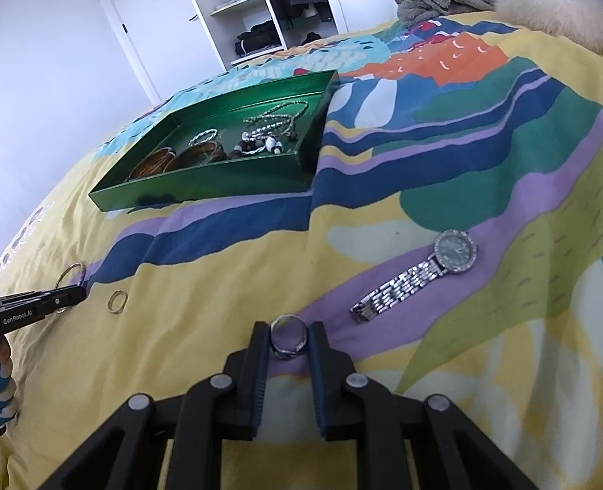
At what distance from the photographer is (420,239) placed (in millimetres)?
132

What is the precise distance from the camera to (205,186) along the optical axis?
21.4cm

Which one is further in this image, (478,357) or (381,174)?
(381,174)

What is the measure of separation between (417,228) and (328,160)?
7.9 cm

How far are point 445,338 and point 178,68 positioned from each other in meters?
2.589

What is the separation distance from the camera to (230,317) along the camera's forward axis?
5.36 inches

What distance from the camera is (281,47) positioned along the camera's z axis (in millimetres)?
1269

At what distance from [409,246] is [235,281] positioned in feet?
0.320

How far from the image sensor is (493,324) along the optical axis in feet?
0.282

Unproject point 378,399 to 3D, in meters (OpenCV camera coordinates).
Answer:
(0.022, 0.043, 0.065)

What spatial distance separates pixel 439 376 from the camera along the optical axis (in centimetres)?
8.3

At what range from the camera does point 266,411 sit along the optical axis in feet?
0.304

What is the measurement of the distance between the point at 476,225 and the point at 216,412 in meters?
0.147

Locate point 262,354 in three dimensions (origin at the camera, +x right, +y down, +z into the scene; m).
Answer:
(-0.013, 0.038, 0.089)

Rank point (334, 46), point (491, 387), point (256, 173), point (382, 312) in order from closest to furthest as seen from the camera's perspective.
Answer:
point (491, 387) → point (382, 312) → point (256, 173) → point (334, 46)

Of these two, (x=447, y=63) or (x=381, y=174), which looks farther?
(x=447, y=63)

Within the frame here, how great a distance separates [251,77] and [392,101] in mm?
407

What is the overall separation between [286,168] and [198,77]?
236.1 cm

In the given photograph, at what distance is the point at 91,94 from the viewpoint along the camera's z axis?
1.447 meters

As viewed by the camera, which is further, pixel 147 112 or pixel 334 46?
pixel 147 112

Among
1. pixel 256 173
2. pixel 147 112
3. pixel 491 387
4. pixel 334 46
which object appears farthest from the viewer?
pixel 147 112

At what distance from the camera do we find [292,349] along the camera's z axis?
0.362 ft

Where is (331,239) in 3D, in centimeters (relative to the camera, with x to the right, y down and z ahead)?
(1.6, -0.3, 14.3)
